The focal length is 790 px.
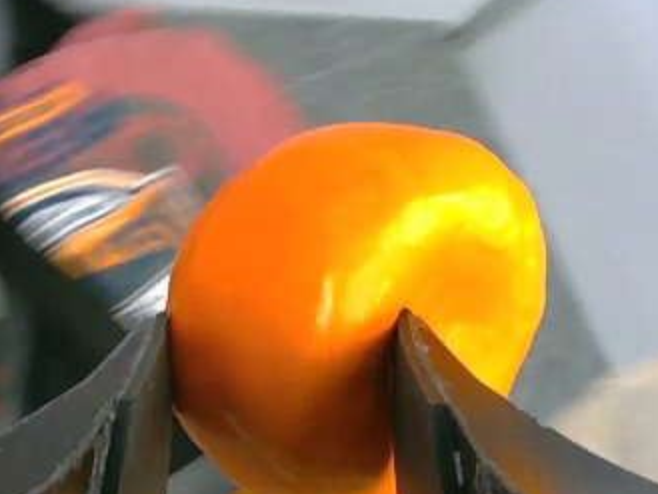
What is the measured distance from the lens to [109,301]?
1.538 feet

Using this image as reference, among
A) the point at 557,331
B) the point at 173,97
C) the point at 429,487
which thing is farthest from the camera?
the point at 557,331

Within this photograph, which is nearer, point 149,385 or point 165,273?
point 149,385

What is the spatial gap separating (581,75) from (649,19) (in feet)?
0.301

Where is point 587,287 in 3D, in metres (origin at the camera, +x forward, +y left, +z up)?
(0.920, -0.298, -0.046)

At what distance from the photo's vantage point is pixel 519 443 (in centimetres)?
9.0

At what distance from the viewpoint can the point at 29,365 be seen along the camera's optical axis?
0.465 meters

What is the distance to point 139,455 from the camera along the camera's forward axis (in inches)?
4.10

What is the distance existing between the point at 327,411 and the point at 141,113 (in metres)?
0.424

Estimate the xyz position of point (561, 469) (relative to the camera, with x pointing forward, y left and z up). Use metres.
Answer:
(0.082, -0.024, -0.023)

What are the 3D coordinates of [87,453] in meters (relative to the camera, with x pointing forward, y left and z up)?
(0.083, 0.026, -0.022)

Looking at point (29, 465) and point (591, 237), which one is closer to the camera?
point (29, 465)

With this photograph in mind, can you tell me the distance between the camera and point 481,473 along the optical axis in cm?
8.0

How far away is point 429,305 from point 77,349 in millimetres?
362

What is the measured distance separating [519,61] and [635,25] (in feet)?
0.464

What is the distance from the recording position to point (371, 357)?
0.135 m

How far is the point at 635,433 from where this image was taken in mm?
376

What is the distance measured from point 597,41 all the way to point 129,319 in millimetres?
636

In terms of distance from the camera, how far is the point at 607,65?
2.845 ft

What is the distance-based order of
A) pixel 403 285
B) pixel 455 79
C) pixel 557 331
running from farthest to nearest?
pixel 455 79 > pixel 557 331 > pixel 403 285

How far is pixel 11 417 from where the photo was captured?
0.453m

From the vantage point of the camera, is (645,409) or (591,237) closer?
(645,409)
